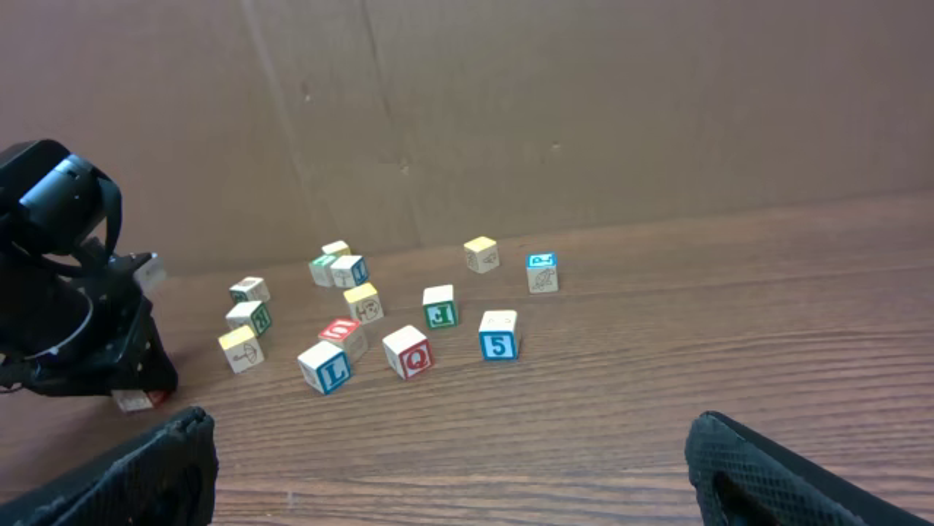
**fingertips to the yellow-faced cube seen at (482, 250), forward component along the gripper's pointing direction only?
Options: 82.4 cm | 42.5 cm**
42.5 cm

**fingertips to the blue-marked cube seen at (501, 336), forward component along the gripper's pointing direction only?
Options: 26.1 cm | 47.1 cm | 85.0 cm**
26.1 cm

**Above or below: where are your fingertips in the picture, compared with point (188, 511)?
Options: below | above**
above

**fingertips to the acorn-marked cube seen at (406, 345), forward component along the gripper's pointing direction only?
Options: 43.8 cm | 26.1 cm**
26.1 cm

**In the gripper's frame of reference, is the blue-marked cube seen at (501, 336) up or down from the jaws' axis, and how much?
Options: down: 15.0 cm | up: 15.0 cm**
down: 15.0 cm

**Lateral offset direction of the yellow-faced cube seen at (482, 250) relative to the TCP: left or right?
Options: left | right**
right

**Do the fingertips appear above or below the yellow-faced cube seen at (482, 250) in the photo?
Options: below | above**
below

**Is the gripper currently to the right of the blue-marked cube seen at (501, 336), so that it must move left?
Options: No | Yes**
No

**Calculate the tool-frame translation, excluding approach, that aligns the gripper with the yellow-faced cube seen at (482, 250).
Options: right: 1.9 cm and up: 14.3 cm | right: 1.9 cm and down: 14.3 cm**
right: 1.9 cm and down: 14.3 cm

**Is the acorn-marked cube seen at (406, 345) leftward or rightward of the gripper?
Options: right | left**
left

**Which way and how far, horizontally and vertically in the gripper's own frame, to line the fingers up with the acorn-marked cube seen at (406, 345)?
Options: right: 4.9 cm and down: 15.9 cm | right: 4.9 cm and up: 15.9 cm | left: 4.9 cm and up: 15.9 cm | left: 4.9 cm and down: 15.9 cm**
left: 4.9 cm and down: 15.9 cm

